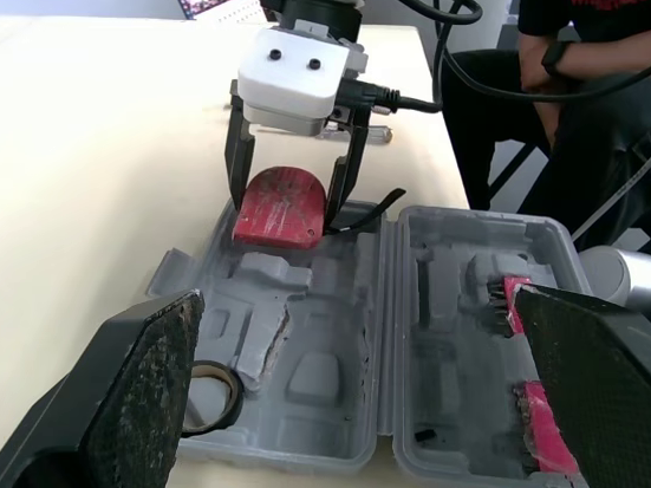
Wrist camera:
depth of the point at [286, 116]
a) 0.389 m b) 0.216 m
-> b) 0.216 m
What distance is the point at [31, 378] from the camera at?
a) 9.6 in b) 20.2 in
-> a) 9.6 in
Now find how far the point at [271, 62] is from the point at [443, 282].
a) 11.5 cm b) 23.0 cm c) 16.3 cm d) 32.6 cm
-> c) 16.3 cm
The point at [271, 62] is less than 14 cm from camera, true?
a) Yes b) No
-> b) No
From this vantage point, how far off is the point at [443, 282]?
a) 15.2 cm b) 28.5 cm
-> b) 28.5 cm
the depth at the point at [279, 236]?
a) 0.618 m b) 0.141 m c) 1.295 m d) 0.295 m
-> d) 0.295 m
